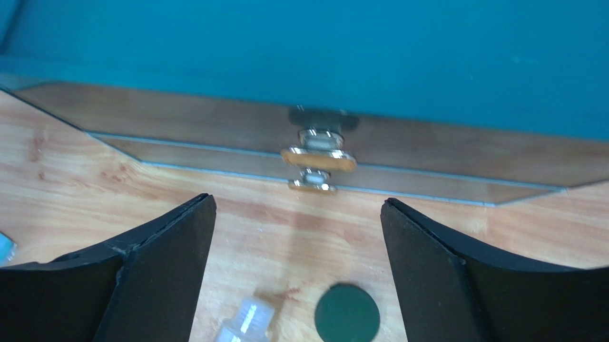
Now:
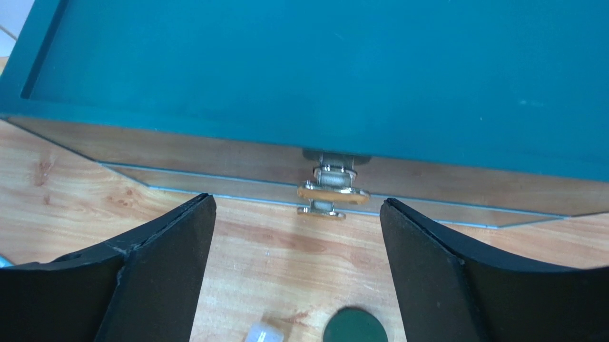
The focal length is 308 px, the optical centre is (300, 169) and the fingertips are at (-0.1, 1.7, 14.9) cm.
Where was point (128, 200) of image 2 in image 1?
[121, 176]
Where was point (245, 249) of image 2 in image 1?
[237, 225]
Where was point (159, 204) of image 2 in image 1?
[152, 180]
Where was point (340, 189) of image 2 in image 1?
[325, 152]
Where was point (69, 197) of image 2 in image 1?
[63, 173]
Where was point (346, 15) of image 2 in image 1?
out of view
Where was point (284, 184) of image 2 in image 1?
[273, 154]
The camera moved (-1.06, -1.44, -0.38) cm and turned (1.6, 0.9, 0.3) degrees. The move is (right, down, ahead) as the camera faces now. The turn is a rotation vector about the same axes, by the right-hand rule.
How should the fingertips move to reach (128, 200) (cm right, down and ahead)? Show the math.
Same point in image 1: (121, 176)
Lens distortion: small
Corrected for the turn = (121, 176) rotated by (-1.6, -0.9, -0.3) degrees = (114, 186)
Parallax in x = 114 - 128 = -14 px
Pixels from centre = 114 - 300 = -186 px
Depth = (focal length * move right - pixels from centre * move ahead) / parallax = (308 * (-1.06) - (-186) * (-0.38)) / (-14) = (-326.48 - 70.68) / (-14) = -397.16 / (-14) = 28.4 cm
Right of the camera ~ -16.0 cm
Down from the camera ~ 2.8 cm
From the fingertips = (right, down, depth) - fingertips = (-16.0, 2.8, 28.4) - (-0.1, 1.7, 14.9) = (-15.9, 1.1, 13.5) cm
Between the fingers? no
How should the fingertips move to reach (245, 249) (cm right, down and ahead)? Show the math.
Same point in image 1: (237, 225)
Lens distortion: small
Corrected for the turn = (237, 225) rotated by (-1.6, -0.9, -0.3) degrees = (232, 234)
Parallax in y = 234 - 249 = -15 px
Pixels from centre = 234 - 169 = 65 px
Depth = (focal length * move down - pixels from centre * move ahead) / parallax = (308 * (-1.44) - 65 * (-0.38)) / (-15) = (-443.52 - (-24.7)) / (-15) = -418.82 / (-15) = 27.9 cm
Right of the camera = (x - centre x) * depth / focal length = (245 - 300) * 27.9 / 308 = -5.0 cm
Down from the camera = (y - centre y) * depth / focal length = (249 - 169) * 27.9 / 308 = 7.2 cm
From the fingertips = (right, down, depth) - fingertips = (-5.0, 7.2, 27.9) - (-0.1, 1.7, 14.9) = (-4.9, 5.5, 13.0) cm
Between the fingers? no
